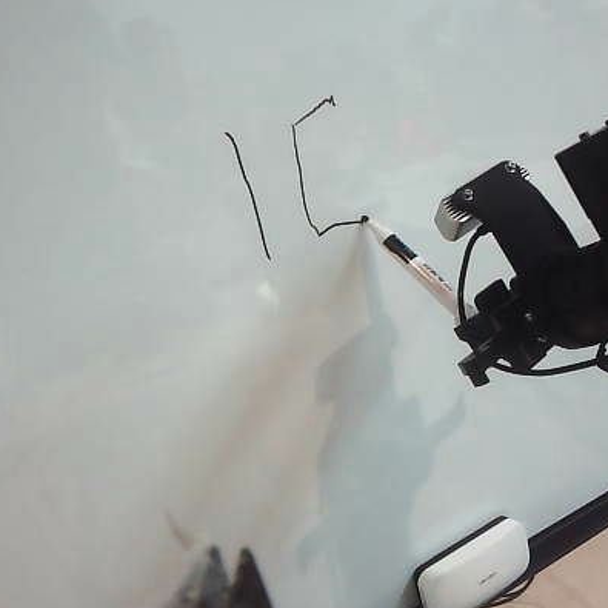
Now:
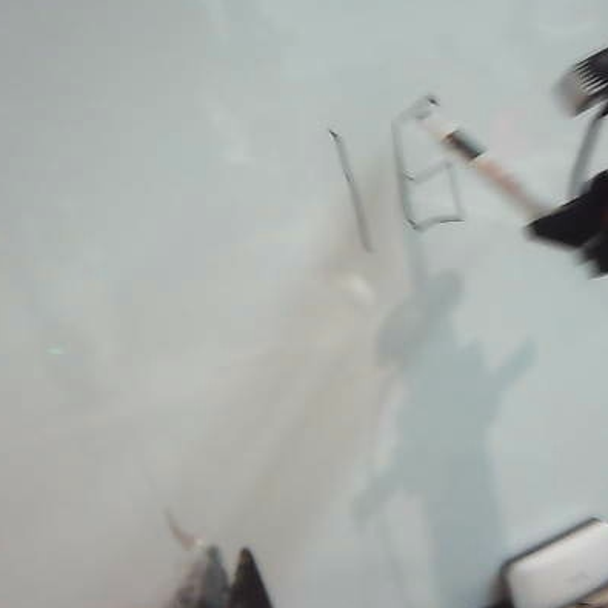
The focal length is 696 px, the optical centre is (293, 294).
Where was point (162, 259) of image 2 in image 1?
[43, 272]
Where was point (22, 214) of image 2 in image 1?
out of view
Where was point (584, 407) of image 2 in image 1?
[489, 406]
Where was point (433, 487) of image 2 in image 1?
[344, 497]
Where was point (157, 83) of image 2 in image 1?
[30, 79]
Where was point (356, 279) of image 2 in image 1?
[258, 287]
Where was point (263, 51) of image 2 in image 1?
[149, 46]
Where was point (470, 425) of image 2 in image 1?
[379, 432]
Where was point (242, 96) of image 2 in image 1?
[127, 93]
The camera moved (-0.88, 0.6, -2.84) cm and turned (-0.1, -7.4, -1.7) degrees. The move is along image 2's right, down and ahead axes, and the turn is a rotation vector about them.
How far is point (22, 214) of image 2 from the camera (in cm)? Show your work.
In image 1: out of view, so can't triangulate
Depth ≈ 48.3 cm
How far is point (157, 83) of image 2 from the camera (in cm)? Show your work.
In image 1: (30, 79)
Lens distortion: small
Without the rotation = (30, 79) rotated by (0.1, 7.4, 1.7) degrees = (135, 80)
Shift in x = 135 - 157 = -22 px
Pixels from centre = 135 - 293 = -158 px
Depth = (focal length * move right - pixels from centre * move ahead) / shift = (696 * (-0.88) - (-158) * (-2.84)) / (-22) = (-612.48 - 448.72) / (-22) = -1061.2 / (-22) = 48.2 cm
